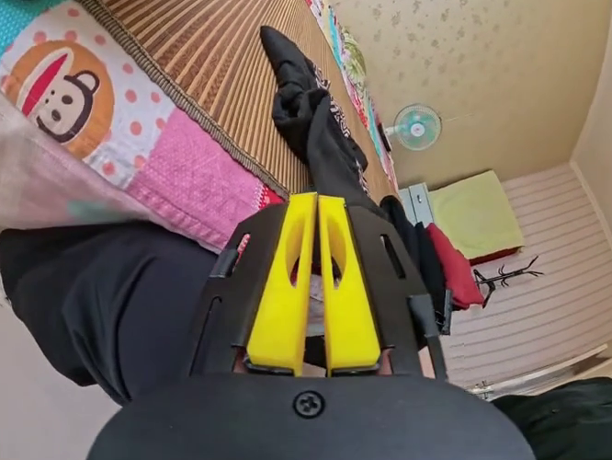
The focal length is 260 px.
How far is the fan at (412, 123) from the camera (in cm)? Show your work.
Real span ≈ 41.0 cm
Edges: (397, 113), (435, 140)
Span in pixels = √((435 - 397)² + (140 - 113)²) = 47 px
Distance from the camera = focal length × real span / span in pixels = 260 × 41.0 / 47 = 226.8 cm
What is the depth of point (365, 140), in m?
1.270
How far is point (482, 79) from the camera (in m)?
2.030
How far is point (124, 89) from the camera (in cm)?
14.9
